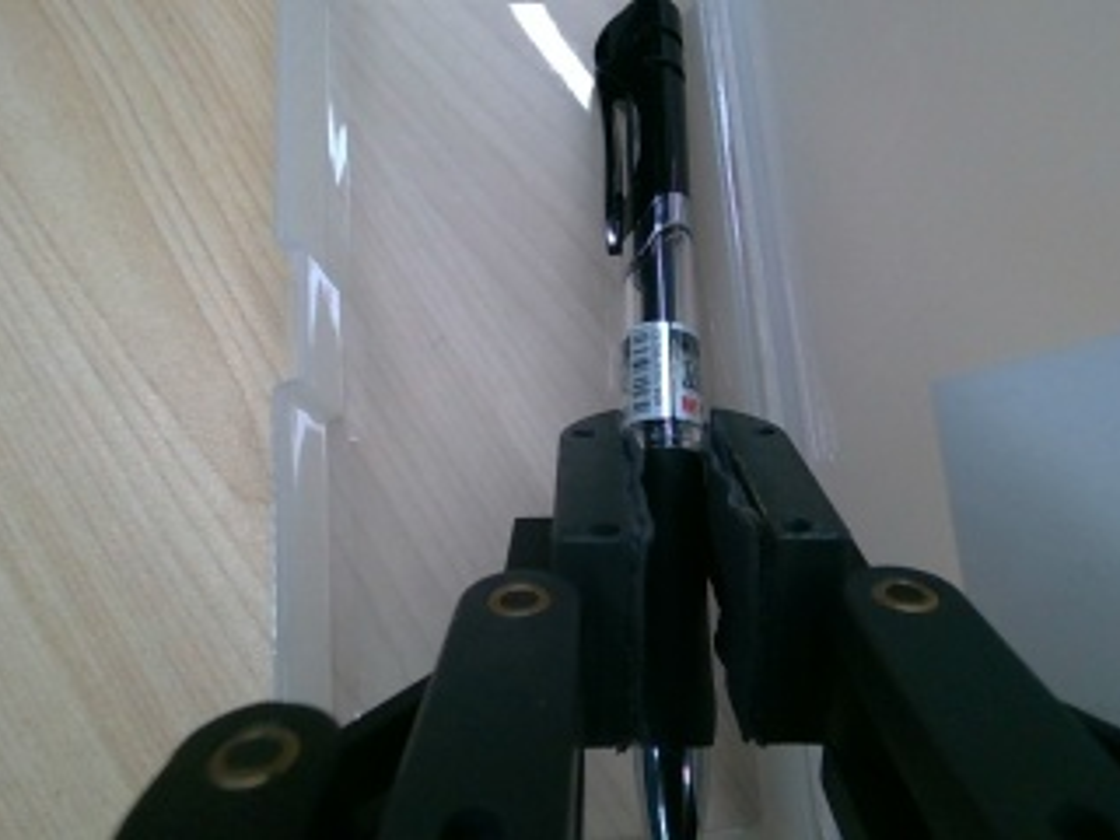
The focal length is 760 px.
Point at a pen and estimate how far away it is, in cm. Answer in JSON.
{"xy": [638, 47], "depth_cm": 12.1}
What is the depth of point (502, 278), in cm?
13.6
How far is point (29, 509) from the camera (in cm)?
12.3
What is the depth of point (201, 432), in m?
0.127
